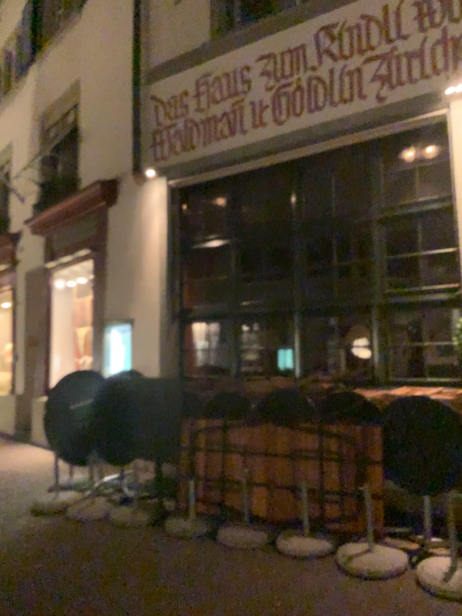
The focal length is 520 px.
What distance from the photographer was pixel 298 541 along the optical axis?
363 centimetres

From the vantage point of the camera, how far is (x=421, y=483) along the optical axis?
12.1 ft

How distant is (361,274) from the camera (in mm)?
4980

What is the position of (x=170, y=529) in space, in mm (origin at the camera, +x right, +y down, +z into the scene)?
(-468, 1805, 4129)

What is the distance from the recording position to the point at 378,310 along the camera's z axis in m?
4.88

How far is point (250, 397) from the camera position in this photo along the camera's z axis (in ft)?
15.3

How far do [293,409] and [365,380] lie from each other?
0.95 meters

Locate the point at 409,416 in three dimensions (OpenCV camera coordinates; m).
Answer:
(1.29, 0.83, 3.75)

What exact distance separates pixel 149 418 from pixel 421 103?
3.80 metres

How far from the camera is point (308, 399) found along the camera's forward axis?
4203 mm

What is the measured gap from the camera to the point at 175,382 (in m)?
4.90

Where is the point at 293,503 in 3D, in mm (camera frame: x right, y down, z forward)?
(485, 1539, 3982)

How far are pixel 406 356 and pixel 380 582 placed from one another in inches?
81.9

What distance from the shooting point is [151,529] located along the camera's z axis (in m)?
4.16

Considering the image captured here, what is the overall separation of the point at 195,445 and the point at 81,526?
3.69ft

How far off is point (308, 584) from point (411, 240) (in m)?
3.02

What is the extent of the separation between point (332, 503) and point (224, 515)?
925 mm

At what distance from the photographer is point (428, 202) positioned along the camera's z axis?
467 centimetres
